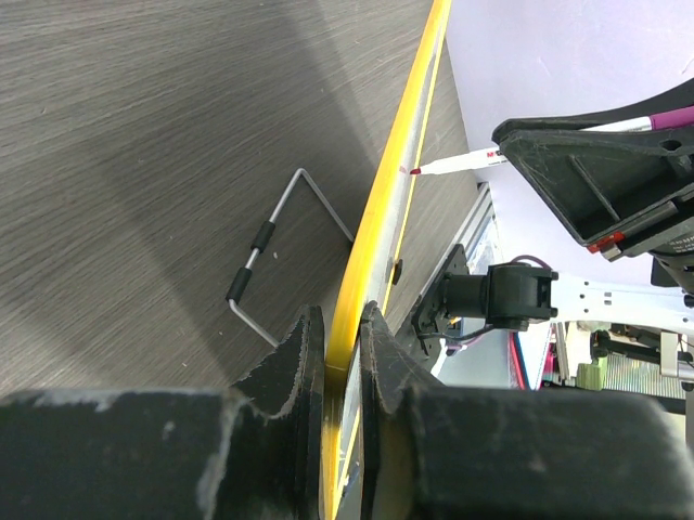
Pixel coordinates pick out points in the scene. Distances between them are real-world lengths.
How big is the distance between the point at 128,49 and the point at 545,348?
3.799 ft

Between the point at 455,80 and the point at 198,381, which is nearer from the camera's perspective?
the point at 198,381

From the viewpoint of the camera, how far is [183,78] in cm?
28.3

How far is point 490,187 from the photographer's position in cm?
81.4

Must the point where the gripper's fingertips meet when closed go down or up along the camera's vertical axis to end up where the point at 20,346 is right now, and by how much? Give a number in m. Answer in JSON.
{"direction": "down", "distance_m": 0.023}

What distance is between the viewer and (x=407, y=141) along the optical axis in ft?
0.505

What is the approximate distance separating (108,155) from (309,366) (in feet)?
0.705

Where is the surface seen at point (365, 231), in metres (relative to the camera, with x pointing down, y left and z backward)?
(-0.009, -0.005, -0.124)

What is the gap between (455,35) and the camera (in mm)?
687

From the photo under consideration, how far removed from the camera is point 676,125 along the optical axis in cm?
21.9

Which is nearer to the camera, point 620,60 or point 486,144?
point 620,60

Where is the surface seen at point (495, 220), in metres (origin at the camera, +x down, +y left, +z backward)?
(-0.084, -0.293, -0.847)

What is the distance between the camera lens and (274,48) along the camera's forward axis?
354mm

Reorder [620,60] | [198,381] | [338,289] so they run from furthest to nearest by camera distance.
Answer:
[620,60]
[338,289]
[198,381]

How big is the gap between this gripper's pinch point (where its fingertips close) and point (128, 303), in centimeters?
16.3

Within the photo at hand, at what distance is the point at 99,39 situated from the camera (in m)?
0.238

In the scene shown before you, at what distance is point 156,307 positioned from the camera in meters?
0.266

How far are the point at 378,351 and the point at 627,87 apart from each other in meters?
0.715

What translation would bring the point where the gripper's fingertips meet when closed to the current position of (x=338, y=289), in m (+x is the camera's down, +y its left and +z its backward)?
(0.009, 0.006, -0.274)

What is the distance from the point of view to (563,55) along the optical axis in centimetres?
63.6

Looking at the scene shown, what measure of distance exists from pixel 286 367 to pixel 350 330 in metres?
0.028

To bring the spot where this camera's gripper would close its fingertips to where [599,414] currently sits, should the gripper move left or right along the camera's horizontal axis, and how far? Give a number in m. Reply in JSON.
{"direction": "right", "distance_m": 0.023}

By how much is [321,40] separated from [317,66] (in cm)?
2.8

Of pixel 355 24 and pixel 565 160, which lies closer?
pixel 565 160

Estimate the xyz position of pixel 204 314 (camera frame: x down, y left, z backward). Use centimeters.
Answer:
(3.6, 9.9, -29.5)

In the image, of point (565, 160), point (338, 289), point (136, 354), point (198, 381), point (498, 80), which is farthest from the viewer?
point (498, 80)

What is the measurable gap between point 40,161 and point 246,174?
139mm
